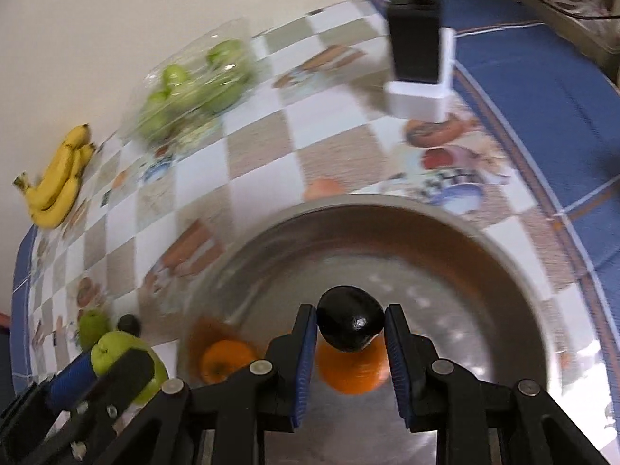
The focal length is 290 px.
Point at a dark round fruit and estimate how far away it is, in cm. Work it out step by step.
Position in the image: (350, 324)
Edges: (322, 295), (372, 340)
Size in the image = √((372 - 322)² + (340 - 295)²) = 67 px
True size ≈ 2.8 cm
Depth = focal length × true size / size in the image = 290 × 2.8 / 67 = 12.1 cm
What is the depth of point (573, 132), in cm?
18.5
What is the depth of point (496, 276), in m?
0.14
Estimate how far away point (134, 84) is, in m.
0.32
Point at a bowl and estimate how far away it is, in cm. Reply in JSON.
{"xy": [444, 264], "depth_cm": 16.9}
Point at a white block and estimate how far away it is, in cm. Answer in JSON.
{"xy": [418, 100], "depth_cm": 20.2}
